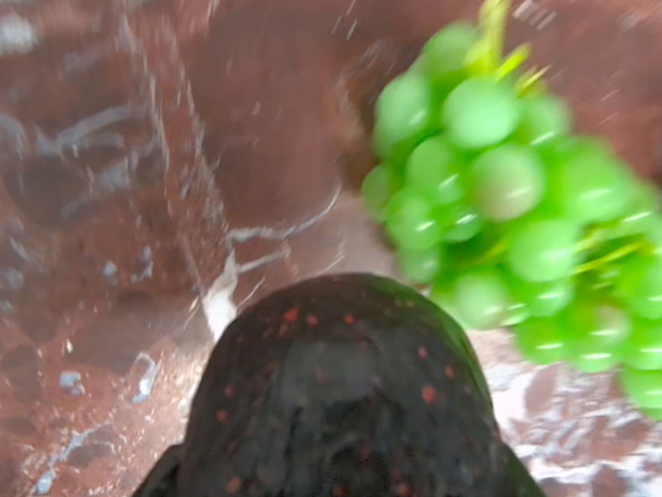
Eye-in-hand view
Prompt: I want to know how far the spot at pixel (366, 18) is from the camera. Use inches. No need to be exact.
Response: 7 inches

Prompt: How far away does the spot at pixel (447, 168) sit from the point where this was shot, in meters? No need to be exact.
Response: 0.13 meters

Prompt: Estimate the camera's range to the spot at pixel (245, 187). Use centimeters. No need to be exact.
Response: 17 centimeters

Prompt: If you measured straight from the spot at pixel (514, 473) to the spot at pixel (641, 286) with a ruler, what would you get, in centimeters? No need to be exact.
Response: 10 centimeters

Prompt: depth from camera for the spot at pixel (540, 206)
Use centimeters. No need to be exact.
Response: 12 centimeters

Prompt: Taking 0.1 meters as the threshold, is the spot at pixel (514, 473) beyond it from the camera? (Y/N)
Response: N

